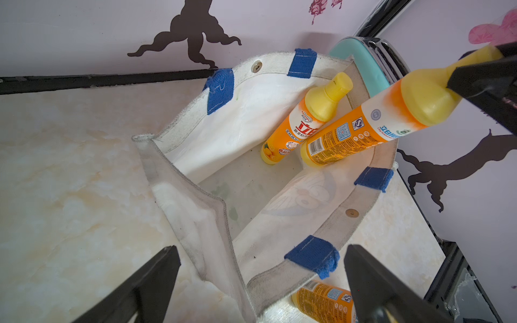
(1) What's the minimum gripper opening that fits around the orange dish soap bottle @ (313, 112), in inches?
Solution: I'd say 2.0 inches.
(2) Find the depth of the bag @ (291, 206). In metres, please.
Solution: It's about 0.242 metres away.
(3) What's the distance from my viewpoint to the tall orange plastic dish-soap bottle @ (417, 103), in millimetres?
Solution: It's 167 millimetres away.
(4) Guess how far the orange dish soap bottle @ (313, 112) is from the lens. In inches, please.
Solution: 10.6 inches, roughly.
